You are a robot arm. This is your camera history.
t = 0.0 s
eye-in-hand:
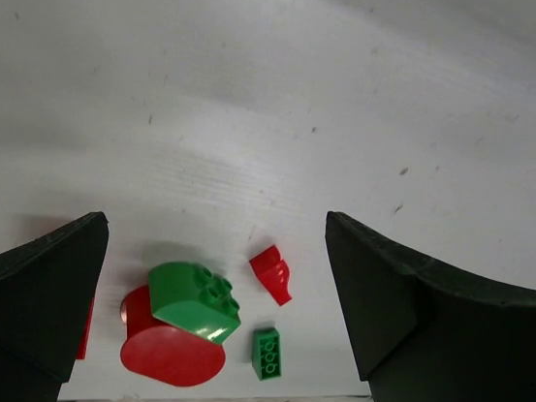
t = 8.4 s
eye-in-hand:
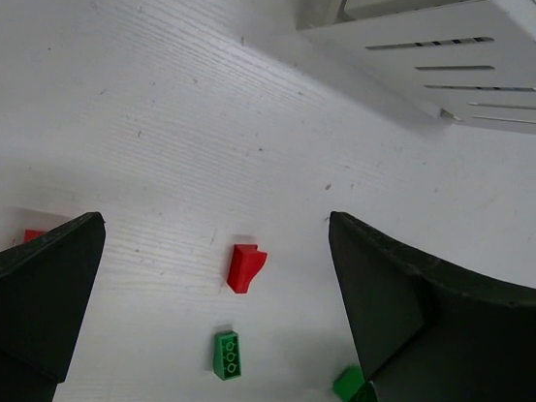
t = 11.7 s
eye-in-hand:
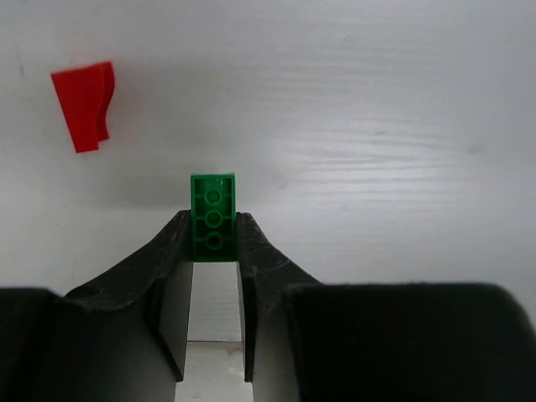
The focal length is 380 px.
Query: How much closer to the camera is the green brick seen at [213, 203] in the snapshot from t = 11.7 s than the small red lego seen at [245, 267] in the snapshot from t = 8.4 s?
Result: 13 centimetres
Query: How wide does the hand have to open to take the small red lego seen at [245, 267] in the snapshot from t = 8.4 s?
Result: about 2 centimetres
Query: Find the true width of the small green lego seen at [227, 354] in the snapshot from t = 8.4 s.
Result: about 2 centimetres
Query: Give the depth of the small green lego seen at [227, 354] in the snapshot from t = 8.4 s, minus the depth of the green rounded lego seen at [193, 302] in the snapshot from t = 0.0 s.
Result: 9 centimetres
